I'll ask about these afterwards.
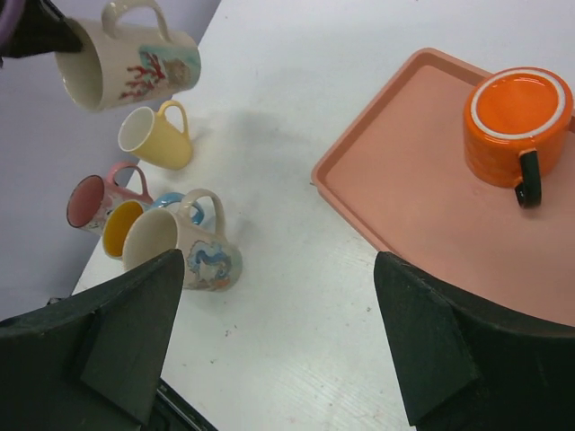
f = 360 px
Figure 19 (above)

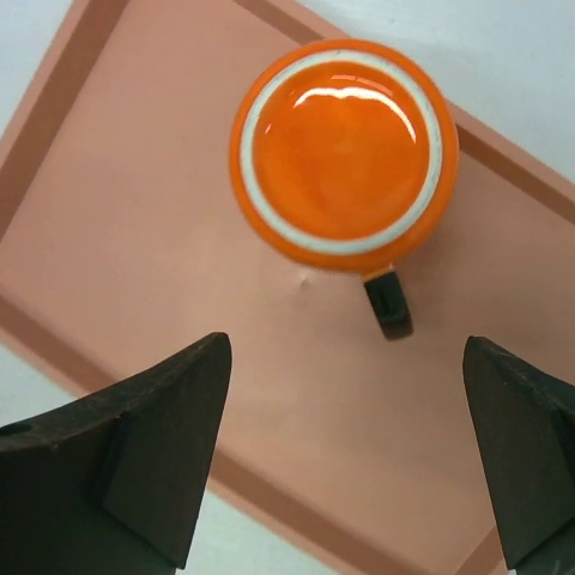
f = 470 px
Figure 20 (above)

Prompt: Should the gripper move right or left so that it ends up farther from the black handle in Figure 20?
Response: Left.

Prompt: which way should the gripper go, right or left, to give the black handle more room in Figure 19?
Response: Left.

